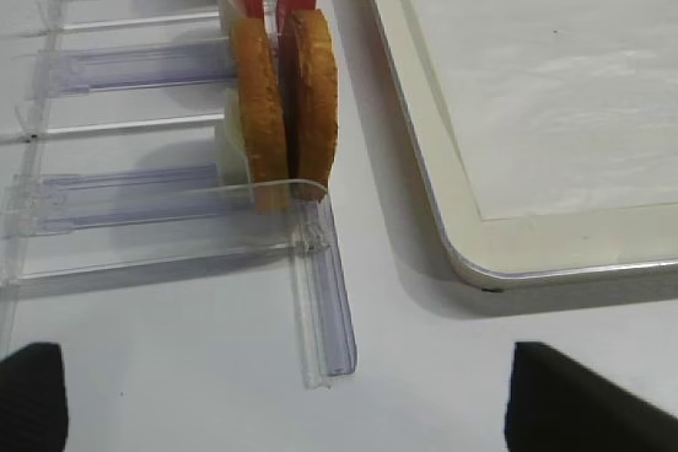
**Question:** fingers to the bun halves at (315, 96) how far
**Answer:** Distance is 175 millimeters.

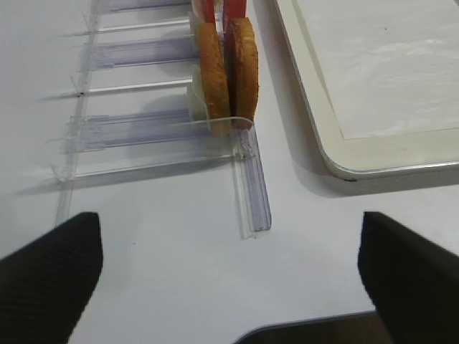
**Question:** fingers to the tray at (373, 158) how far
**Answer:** Distance is 246 millimeters.

